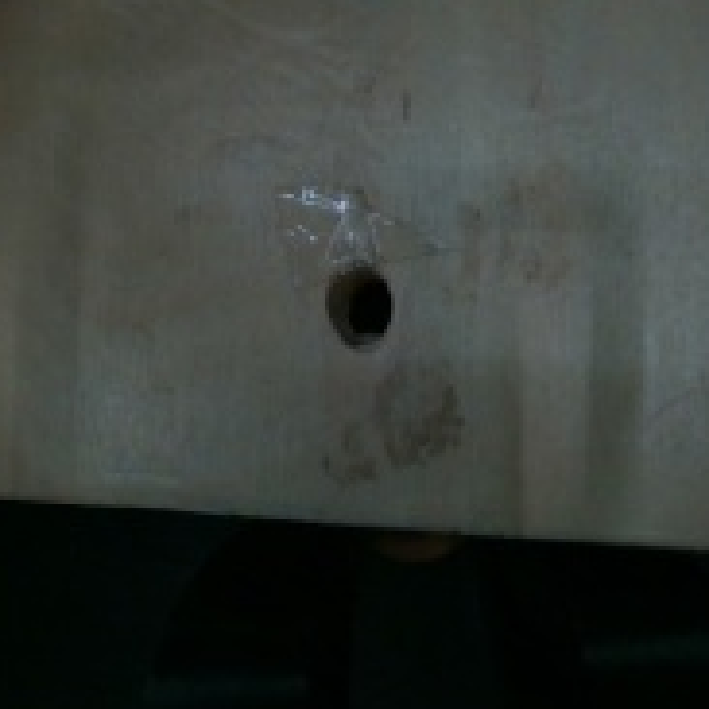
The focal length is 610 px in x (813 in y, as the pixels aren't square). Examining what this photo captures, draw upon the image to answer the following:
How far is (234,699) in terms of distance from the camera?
0.232 feet

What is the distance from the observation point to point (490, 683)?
16.8cm

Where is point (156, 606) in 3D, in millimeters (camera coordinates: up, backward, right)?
(-59, -192, -62)

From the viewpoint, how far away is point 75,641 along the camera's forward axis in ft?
0.654

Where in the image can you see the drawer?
[389,215]

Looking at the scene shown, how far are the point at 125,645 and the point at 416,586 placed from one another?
9.5cm

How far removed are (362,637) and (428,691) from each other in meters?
0.022

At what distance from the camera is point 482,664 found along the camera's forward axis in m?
0.168

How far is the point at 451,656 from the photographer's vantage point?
0.170 metres

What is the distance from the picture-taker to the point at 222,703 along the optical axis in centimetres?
7.1

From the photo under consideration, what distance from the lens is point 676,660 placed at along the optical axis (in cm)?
6.8

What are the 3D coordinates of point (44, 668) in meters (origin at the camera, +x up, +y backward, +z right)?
(-0.078, -0.202, -0.102)

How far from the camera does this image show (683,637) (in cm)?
6.9
